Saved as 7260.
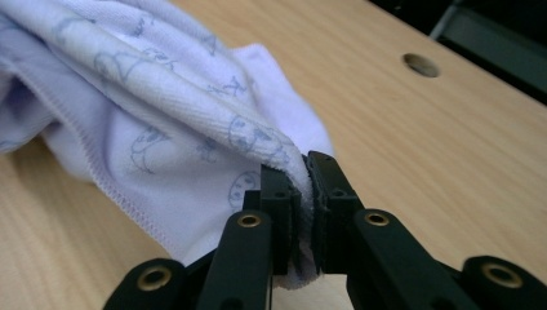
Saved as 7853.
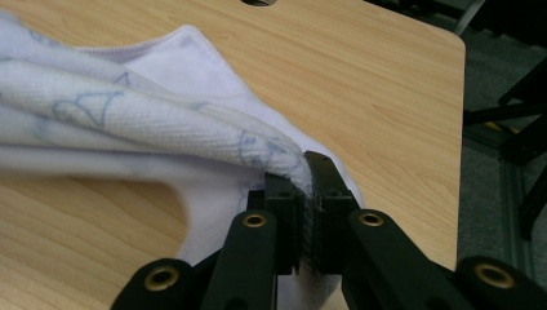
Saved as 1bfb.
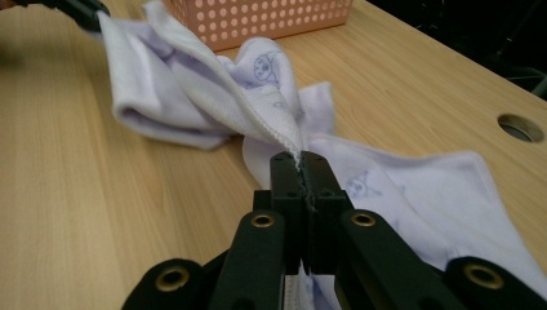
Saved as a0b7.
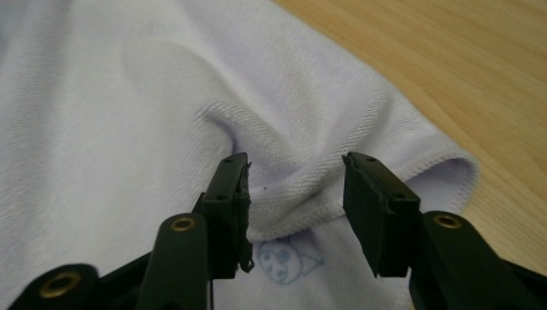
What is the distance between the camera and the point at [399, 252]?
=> From the lens, the point at [399, 252] is about 2.8 inches away.
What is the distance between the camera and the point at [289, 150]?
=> The camera sees the point at [289, 150] at a depth of 5.4 inches.
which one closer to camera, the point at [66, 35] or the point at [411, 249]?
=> When the point at [66, 35] and the point at [411, 249] are compared by distance to the camera, the closer is the point at [411, 249].
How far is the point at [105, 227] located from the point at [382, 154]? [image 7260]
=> In the real scene, the point at [105, 227] and the point at [382, 154] are separated by 8.2 inches, point to point.
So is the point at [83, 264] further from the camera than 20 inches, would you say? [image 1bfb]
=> No
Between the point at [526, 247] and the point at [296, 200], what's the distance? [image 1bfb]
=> A straight line from the point at [526, 247] to the point at [296, 200] would be 10.2 inches long.
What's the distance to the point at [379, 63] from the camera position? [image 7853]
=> The estimated depth of the point at [379, 63] from the camera is 11.4 inches.
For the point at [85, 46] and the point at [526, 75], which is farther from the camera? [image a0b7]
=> Looking at the point at [85, 46] and the point at [526, 75], the one further back is the point at [85, 46].
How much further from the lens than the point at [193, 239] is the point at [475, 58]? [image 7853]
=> The range offset of the point at [475, 58] beyond the point at [193, 239] is 52.6 inches.
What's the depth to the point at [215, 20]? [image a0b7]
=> Seen from the camera, the point at [215, 20] lies at a depth of 7.6 inches.
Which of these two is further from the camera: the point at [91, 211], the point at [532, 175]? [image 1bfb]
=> Comparing the point at [91, 211] with the point at [532, 175], the object at greater depth is the point at [532, 175].
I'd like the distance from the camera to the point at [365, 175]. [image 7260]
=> The scene depth at the point at [365, 175] is 8.7 inches.
